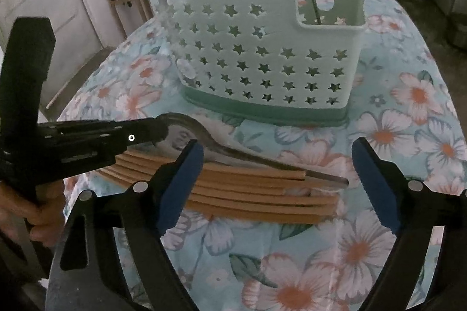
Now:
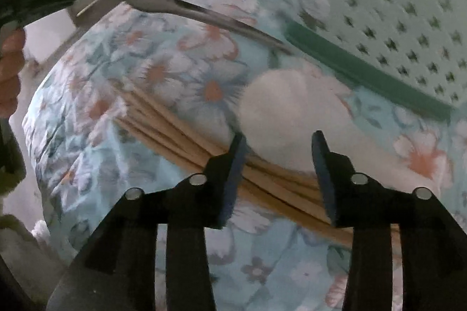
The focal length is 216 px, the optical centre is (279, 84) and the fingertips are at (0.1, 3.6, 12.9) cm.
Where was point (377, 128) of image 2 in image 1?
[258, 152]
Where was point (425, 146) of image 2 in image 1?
[314, 155]
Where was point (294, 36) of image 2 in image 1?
[186, 97]
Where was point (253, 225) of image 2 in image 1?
[172, 243]
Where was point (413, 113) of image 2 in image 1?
[299, 128]
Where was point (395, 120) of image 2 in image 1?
[277, 141]
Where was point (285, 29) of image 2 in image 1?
[183, 92]
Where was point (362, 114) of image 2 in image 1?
[243, 144]
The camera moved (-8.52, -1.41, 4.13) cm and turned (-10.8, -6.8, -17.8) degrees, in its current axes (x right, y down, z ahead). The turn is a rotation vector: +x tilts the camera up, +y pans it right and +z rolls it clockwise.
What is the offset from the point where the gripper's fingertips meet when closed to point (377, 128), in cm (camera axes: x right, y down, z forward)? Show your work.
Match in image 1: (258, 152)
Lens distortion: too large to triangulate
Estimated depth ~ 15.3 cm
Right of the camera ~ 7.6 cm
Down from the camera ~ 3.4 cm
From the fingertips = (right, down, depth) - fingertips = (7.6, 3.4, 15.3) - (0.1, 3.6, 12.9) = (7.5, -0.2, 2.4) cm
Is that point where the fingertips would close? no
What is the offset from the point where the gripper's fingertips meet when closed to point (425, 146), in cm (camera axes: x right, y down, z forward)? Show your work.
Match in image 1: (314, 155)
Lens distortion: too large to triangulate
Estimated depth ~ 14.5 cm
Right of the camera ~ 12.3 cm
Down from the camera ~ 5.2 cm
From the fingertips = (right, down, depth) - fingertips = (12.3, 5.2, 14.5) - (0.1, 3.6, 12.9) = (12.2, 1.6, 1.6) cm
Is that point where the fingertips would close? no
